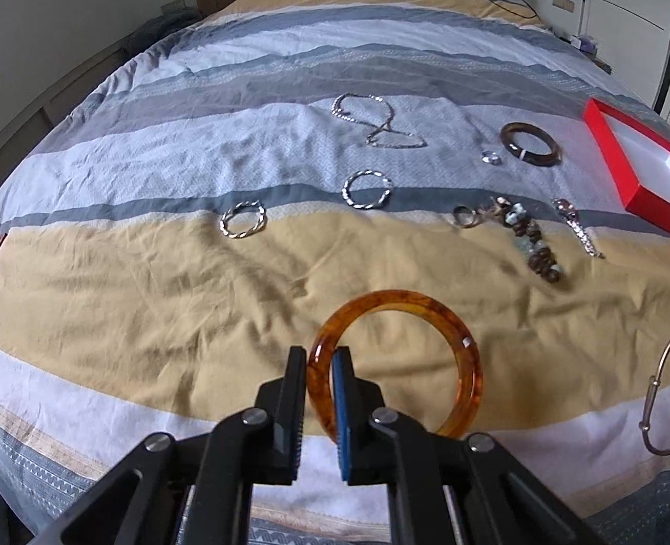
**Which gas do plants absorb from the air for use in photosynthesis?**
Plants absorb carbon dioxide from the air for use in photosynthesis.

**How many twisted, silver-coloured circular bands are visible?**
Two twisted bands

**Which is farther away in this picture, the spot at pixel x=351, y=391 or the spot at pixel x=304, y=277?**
the spot at pixel x=304, y=277

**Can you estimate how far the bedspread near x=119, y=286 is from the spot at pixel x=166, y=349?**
~0.082 m

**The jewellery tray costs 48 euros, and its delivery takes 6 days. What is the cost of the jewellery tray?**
The jewellery tray costs 48 euros.

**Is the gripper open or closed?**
The gripper is slightly open, with a narrow gap between its jaws.

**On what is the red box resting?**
On the striped bedspread

